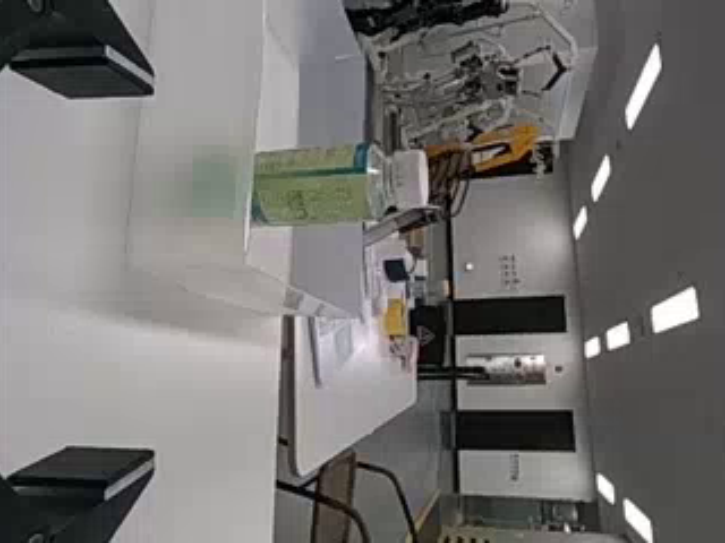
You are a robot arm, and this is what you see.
<question>how far away is the spot at pixel <30, 161> from the camera in this shot
a. 26 centimetres
b. 15 centimetres
c. 46 centimetres</question>
<answer>a. 26 centimetres</answer>
<question>Looking at this photo, what's the depth of the spot at pixel <338, 428>?
a. 103 centimetres
b. 154 centimetres</question>
<answer>a. 103 centimetres</answer>
<question>Which is the closer of the two, the spot at pixel <703, 268> or the spot at pixel <277, 41>?
a. the spot at pixel <703, 268>
b. the spot at pixel <277, 41></question>
<answer>b. the spot at pixel <277, 41></answer>
<question>What's the camera's distance to the spot at pixel <703, 358>?
a. 375 centimetres
b. 262 centimetres
c. 771 centimetres
d. 538 centimetres</question>
<answer>a. 375 centimetres</answer>
